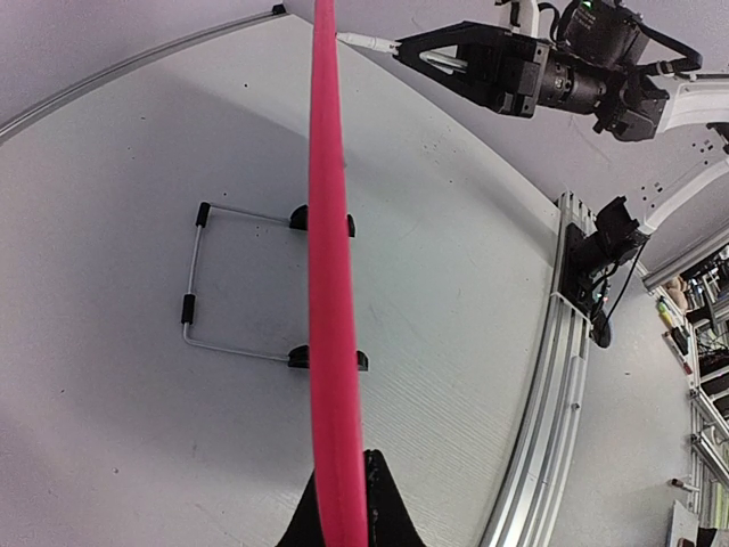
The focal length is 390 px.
What's the spacing between the jaw tips and the red strip at (345, 478)?
~5 cm
